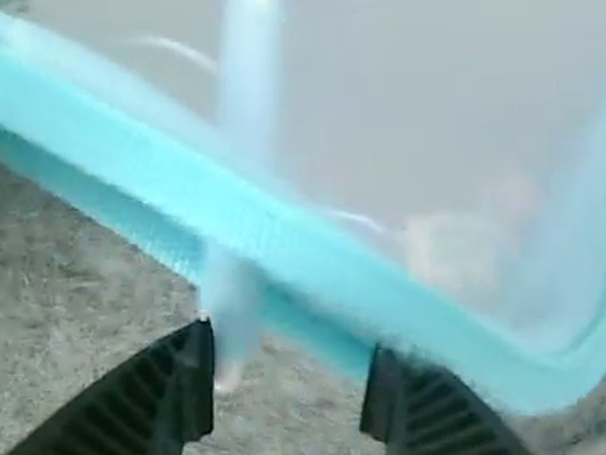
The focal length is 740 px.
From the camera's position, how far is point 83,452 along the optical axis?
0.097 meters

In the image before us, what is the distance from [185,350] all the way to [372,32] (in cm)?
12.5

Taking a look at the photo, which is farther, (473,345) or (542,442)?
(542,442)

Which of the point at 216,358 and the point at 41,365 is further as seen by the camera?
the point at 41,365

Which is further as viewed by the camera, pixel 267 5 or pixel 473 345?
pixel 267 5

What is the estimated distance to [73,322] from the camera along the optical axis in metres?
0.244

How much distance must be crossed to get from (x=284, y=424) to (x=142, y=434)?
0.532ft

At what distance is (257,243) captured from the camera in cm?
12.5

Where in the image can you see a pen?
(252, 81)

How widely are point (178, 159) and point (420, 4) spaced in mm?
119

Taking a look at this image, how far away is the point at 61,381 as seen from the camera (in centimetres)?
25.1

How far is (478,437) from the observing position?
0.104 metres

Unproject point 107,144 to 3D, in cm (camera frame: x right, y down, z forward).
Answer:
(-3.3, -1.4, 12.7)

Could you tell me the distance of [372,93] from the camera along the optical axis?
21.3 centimetres

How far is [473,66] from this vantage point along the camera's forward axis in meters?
0.215

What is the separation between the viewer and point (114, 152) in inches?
4.97

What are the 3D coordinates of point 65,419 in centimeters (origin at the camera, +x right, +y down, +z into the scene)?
(-3.3, 2.6, 10.2)

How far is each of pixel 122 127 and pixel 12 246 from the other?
0.127 m
